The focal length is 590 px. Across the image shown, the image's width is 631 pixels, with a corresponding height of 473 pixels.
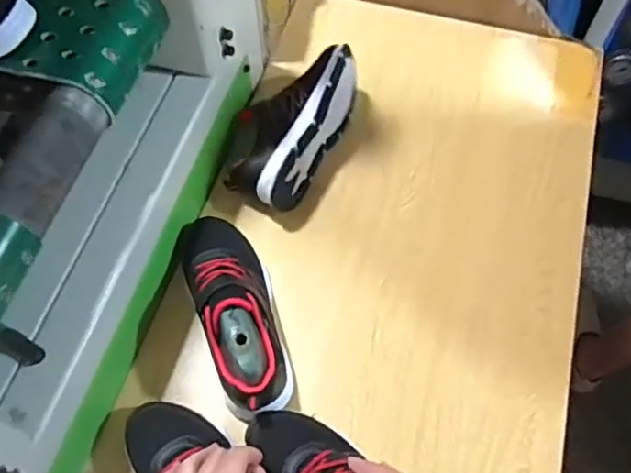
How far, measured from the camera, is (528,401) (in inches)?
25.52

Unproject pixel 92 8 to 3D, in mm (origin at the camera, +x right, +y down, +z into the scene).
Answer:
(-222, -226, 592)

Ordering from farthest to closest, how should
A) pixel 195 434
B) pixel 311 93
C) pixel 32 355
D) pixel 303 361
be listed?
pixel 311 93 > pixel 303 361 > pixel 195 434 > pixel 32 355

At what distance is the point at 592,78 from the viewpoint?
875 millimetres

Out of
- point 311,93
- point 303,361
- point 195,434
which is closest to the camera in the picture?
point 195,434

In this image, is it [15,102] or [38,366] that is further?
[15,102]

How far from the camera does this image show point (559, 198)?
757 mm

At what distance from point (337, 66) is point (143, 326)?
398mm

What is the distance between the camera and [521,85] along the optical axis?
864 millimetres

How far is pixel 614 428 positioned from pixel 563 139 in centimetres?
83.0

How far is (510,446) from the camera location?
2.051ft

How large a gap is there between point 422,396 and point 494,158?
13.32 inches

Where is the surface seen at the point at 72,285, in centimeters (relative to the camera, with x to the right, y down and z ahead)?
(-24.9, 5.1, 60.7)

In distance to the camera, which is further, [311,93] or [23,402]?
[311,93]

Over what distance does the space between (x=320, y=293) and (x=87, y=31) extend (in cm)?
37.6

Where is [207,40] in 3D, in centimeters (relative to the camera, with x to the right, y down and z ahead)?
(-12.1, -21.9, 66.8)

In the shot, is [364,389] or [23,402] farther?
[364,389]

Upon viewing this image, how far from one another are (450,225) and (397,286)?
110mm

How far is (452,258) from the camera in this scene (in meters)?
0.739

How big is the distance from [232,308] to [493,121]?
1.530 feet

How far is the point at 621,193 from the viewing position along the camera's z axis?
142.4 cm

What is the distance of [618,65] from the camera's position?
4.005 ft

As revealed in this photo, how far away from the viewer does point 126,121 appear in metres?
0.688
